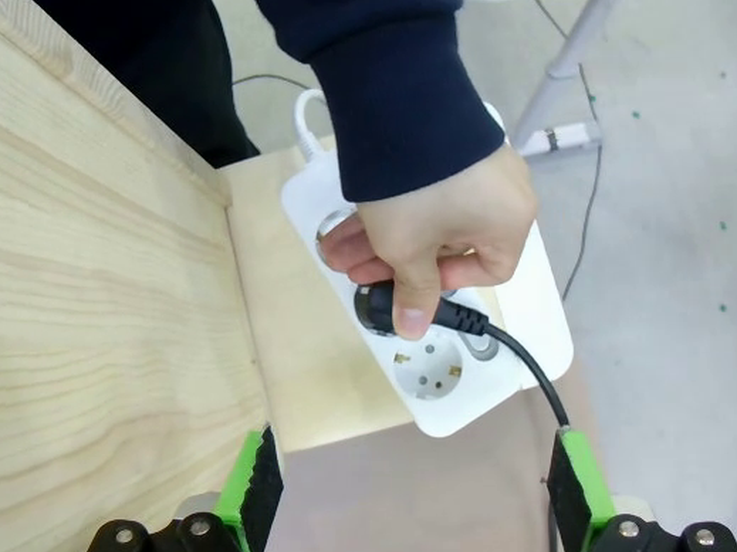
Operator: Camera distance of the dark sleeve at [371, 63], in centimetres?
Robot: ~16.9 cm.
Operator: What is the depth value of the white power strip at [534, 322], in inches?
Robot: ~12.6 in.
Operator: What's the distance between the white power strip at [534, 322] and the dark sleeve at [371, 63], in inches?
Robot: ~8.3 in.
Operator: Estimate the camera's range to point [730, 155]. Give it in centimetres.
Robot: ~131.0 cm.
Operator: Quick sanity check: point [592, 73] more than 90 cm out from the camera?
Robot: Yes.
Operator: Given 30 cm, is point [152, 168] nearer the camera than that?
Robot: Yes.
